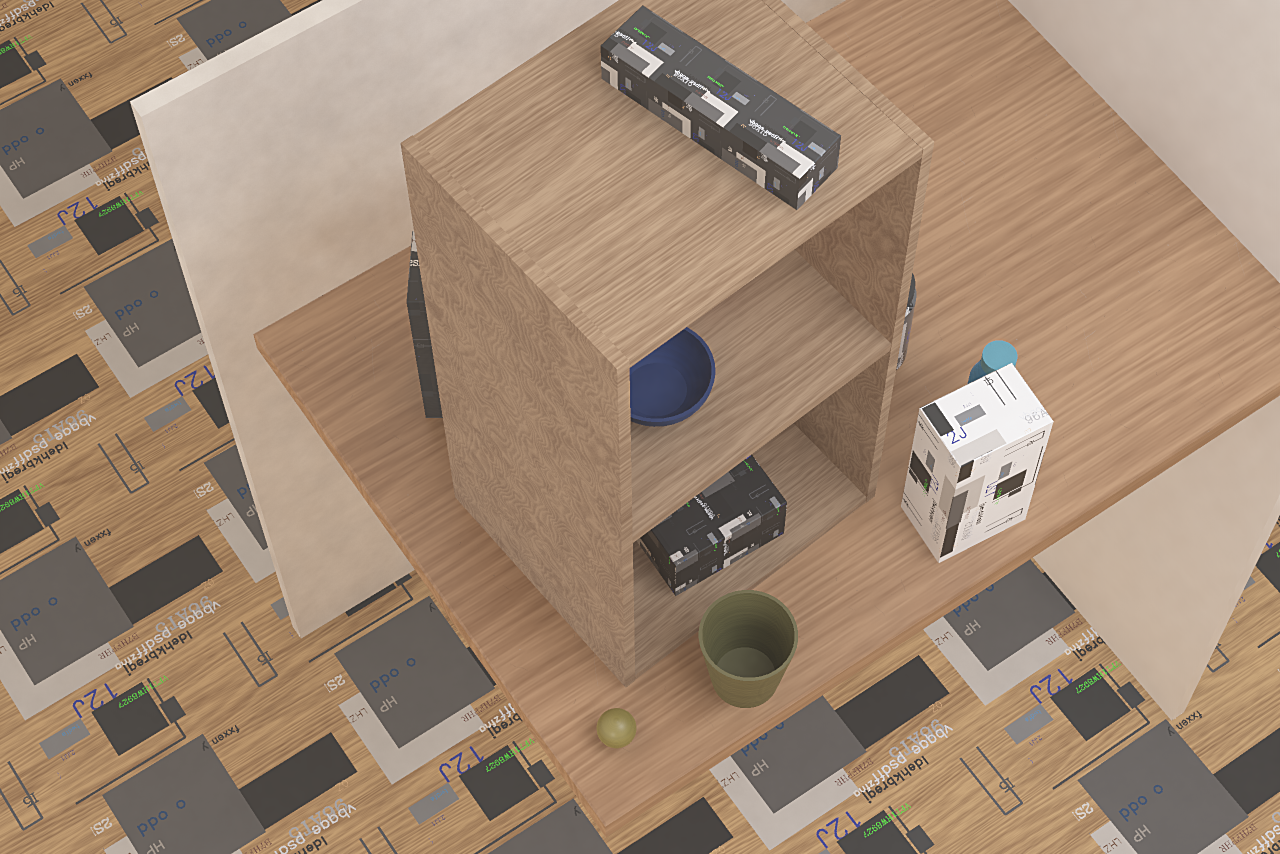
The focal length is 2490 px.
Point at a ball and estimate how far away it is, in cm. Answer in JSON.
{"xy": [616, 728], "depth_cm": 207.3}
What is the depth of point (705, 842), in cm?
298.8
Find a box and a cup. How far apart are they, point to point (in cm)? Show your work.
Box: at (975, 462), depth ≈ 203.1 cm
Cup: at (747, 646), depth ≈ 213.8 cm
Gap across the image ≈ 24.2 cm
Depth gap = 213.8 - 203.1 = 10.7 cm
Distance = √(gap across the image² + depth gap²) = √(24.2² + 10.7²) = 26.5 cm
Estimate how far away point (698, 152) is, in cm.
173.7
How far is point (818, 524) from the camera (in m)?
2.188
